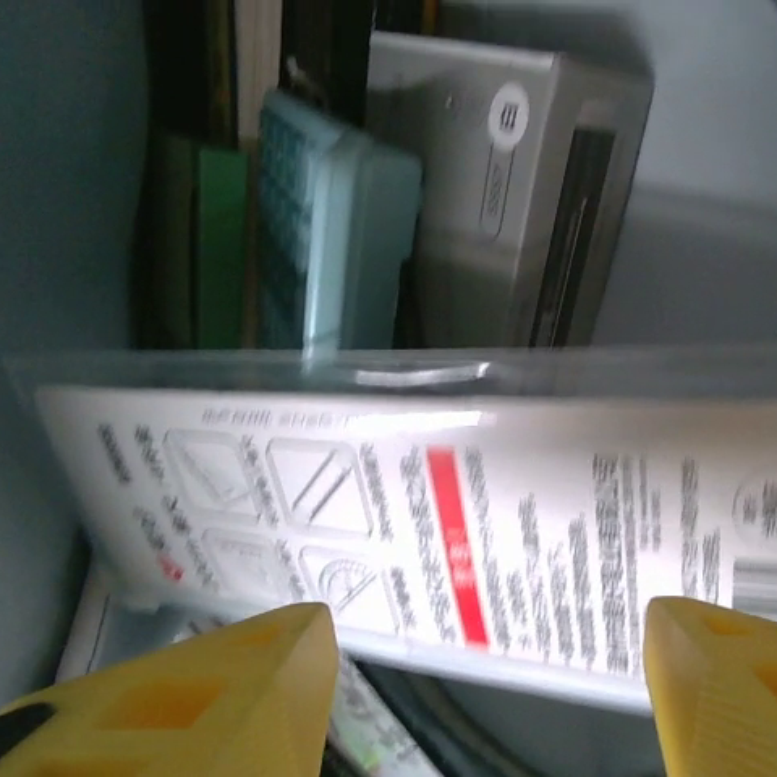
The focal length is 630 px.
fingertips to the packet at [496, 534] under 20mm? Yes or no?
no
